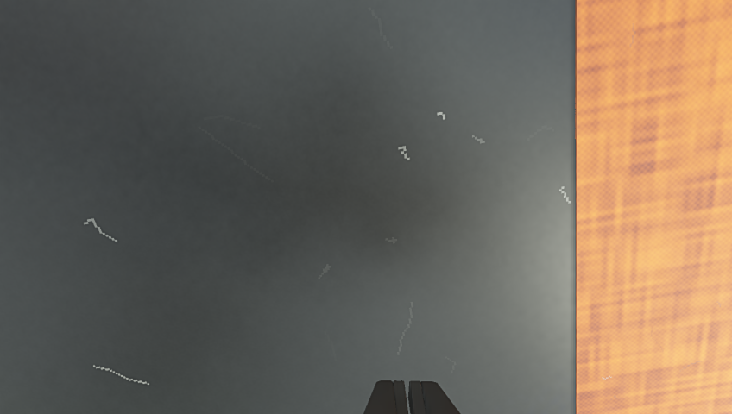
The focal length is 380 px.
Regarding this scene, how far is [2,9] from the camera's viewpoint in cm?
7.7

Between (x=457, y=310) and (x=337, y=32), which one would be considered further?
(x=457, y=310)

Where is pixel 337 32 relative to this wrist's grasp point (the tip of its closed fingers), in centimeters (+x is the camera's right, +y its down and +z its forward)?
(-1.4, -7.3, 0.3)

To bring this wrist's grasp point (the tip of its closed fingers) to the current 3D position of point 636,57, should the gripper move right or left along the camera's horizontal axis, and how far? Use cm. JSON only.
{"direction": "right", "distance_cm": 5.0}

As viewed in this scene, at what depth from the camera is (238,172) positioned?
89 mm

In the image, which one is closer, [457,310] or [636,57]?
[636,57]

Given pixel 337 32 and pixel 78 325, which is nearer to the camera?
pixel 337 32

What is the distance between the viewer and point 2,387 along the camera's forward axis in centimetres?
10.8

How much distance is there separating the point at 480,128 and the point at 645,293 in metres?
0.064

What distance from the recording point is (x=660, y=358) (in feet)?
0.355

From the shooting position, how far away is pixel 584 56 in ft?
0.268

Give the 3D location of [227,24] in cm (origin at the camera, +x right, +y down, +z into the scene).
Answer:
(-2.9, -3.8, 7.9)

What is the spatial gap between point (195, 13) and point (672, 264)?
12.7 cm

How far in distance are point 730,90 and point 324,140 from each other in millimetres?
90

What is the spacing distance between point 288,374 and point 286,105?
7.4cm

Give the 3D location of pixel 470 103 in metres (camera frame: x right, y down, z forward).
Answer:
(0.023, -0.023, 0.085)

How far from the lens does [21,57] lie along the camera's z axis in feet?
0.264

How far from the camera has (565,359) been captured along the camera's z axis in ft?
0.355

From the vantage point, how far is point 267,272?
98 mm

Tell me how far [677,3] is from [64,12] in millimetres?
125

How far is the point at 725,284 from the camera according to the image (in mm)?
101

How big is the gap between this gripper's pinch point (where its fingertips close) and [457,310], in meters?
0.031

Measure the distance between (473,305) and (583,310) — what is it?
1.16 inches

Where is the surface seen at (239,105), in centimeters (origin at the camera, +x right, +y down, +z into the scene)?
(-2.8, -2.2, 8.4)
